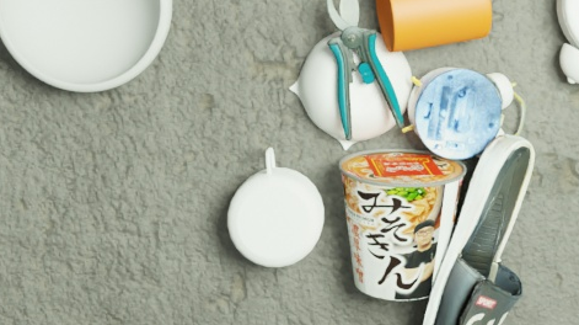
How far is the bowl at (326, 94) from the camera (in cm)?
112.2
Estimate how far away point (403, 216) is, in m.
1.04
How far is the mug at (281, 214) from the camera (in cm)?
112.1
